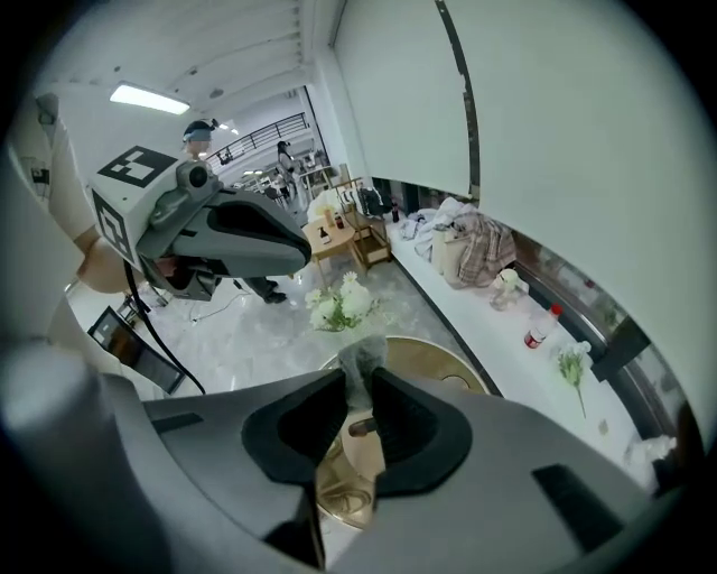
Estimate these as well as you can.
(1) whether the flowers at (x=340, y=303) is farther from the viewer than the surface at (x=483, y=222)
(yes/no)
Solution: no
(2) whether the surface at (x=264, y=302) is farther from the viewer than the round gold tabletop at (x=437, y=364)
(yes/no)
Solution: yes
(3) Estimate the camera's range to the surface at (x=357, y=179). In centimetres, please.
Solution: 187.9 centimetres
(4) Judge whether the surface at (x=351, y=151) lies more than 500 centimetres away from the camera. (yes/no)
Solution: no
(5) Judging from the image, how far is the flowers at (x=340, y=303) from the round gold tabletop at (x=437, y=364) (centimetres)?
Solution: 41.2 centimetres
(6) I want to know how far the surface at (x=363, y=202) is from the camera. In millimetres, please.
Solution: 1343 millimetres
